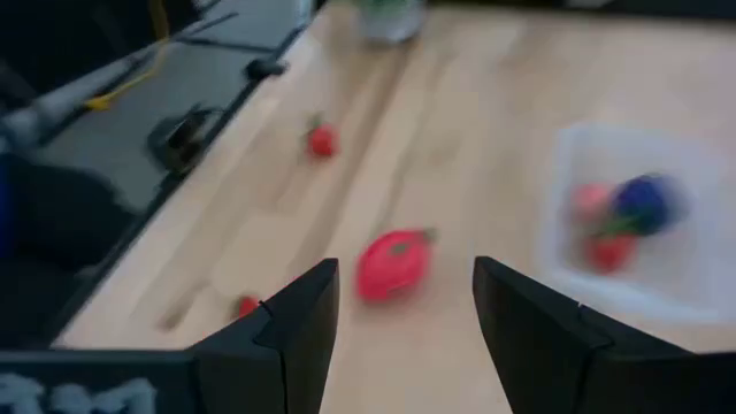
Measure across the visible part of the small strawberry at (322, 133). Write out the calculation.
Physical span ≈ 3.8 cm
Endpoints: (322, 121), (322, 155)
Span in pixels = 155 - 121 = 34 px
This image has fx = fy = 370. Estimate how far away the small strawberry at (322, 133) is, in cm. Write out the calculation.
Distance = focal length · physical span / span in pixels = 370 · 3.8 / 34 = 41.4 cm
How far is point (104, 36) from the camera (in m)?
2.086
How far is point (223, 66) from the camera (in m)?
2.098
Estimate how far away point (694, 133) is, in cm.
39.6
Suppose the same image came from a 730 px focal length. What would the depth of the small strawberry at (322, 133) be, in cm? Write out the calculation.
Distance = focal length · physical span / span in pixels = 730 · 3.8 / 34 = 81.6 cm
